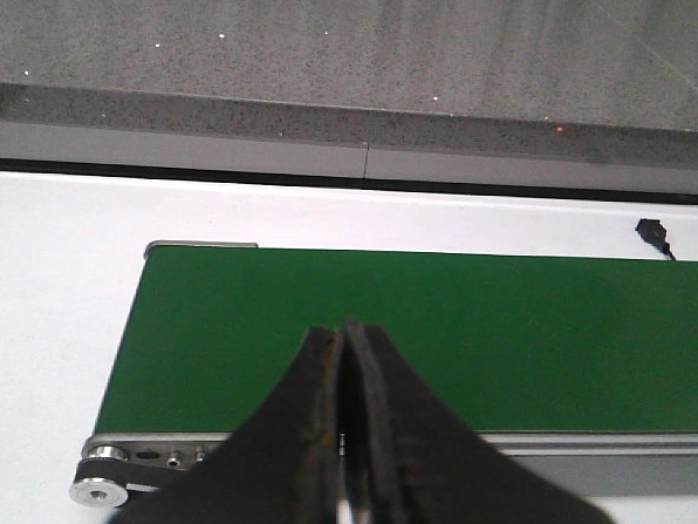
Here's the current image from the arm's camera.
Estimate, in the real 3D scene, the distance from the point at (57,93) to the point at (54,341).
24.0cm
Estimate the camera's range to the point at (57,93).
52.2cm
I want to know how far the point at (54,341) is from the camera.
42.4cm
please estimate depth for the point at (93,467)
28.5cm
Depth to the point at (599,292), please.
42.1cm
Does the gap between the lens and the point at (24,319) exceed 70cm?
nope
